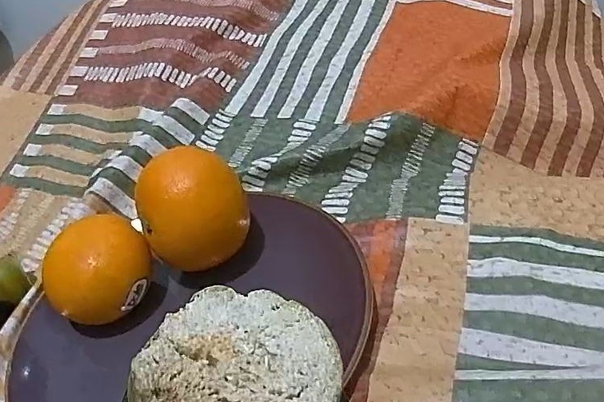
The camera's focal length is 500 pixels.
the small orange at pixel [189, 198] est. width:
5.5 cm.
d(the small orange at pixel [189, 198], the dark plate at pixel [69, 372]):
11.1 cm.
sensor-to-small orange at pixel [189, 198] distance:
24.3 cm.
